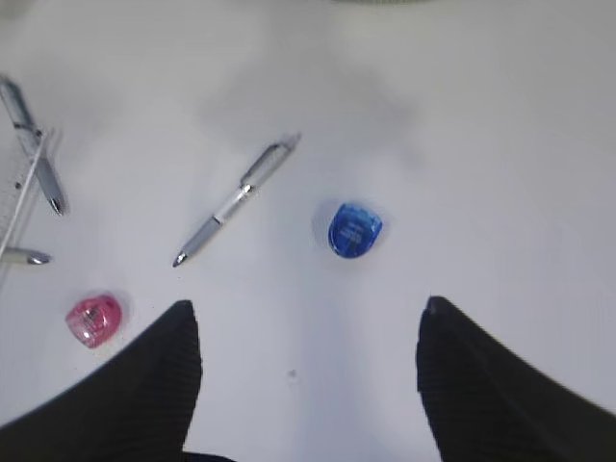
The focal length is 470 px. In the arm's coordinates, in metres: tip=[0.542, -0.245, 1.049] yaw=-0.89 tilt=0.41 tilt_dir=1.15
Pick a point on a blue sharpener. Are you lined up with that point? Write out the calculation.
Blue sharpener: at (352, 229)
Going straight down, the gripper lands at: (358, 226)
Error right in the image ~ -0.005 m
Error up in the image ~ -0.003 m
Image right, in the arm's axes = (cos(yaw), sin(yaw)) = (cos(-0.89), sin(-0.89)) = (0.629, -0.777)
Image up, in the arm's axes = (-sin(yaw), cos(yaw)) = (0.777, 0.629)
Move = error right * image right + error up * image up = -0.005 * (0.629, -0.777) + (-0.003) * (0.777, 0.629) = (-0.005, 0.002) m
Target = tip + move = (0.542, -0.245) + (-0.005, 0.002) = (0.537, -0.243) m
Distance to move = sqrt((-0.005)**2 + 0.002**2) = 0.005 m
Lined up (within 0.02 m)? 0.005 < 0.02, so yes
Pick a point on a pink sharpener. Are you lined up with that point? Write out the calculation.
Pink sharpener: at (94, 320)
Going straight down, the gripper lands at: (358, 226)
Error right in the image ~ -0.216 m
Error up in the image ~ -0.080 m
Image right, in the arm's axes = (cos(yaw), sin(yaw)) = (cos(-0.89), sin(-0.89)) = (0.629, -0.777)
Image up, in the arm's axes = (-sin(yaw), cos(yaw)) = (0.777, 0.629)
Move = error right * image right + error up * image up = -0.216 * (0.629, -0.777) + (-0.080) * (0.777, 0.629) = (-0.198, 0.118) m
Target = tip + move = (0.542, -0.245) + (-0.198, 0.118) = (0.344, -0.127) m
Distance to move = sqrt((-0.198)**2 + 0.118**2) = 0.230 m
Lined up (within 0.02 m)? 0.230 >= 0.02, so no
